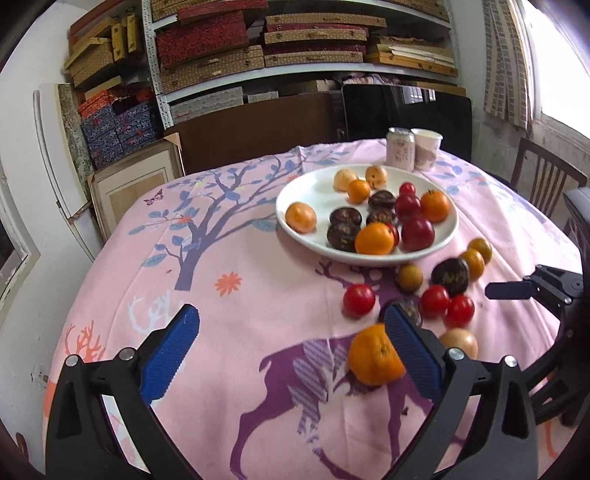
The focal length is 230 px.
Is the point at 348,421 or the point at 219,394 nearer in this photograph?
the point at 348,421

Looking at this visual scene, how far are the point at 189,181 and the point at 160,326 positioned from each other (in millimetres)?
420

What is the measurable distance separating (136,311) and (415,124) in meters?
1.427

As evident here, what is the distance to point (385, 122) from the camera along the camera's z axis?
40.00 inches

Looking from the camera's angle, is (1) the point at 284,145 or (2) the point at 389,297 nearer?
(2) the point at 389,297

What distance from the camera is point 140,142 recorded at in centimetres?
100.5

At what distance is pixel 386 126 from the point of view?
102.9 cm

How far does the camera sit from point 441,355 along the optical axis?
65mm

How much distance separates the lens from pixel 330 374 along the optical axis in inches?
6.20

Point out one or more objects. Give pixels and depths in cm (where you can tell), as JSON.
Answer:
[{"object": "wooden chair", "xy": [545, 177]}, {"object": "white plate", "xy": [302, 188], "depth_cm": 36.1}]

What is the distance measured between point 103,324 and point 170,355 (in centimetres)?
23.6

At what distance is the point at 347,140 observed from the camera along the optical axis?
1.089 metres

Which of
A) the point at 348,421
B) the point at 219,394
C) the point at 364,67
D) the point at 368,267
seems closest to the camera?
the point at 348,421

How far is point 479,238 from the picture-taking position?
20.4 centimetres

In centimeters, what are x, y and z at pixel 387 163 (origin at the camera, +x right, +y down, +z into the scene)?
(21.1, -17.6, 44.8)

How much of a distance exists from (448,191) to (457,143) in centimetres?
123.2

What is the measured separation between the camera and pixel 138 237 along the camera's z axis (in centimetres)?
35.4

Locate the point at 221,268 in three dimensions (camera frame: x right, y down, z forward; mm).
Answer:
(-86, 31, 269)
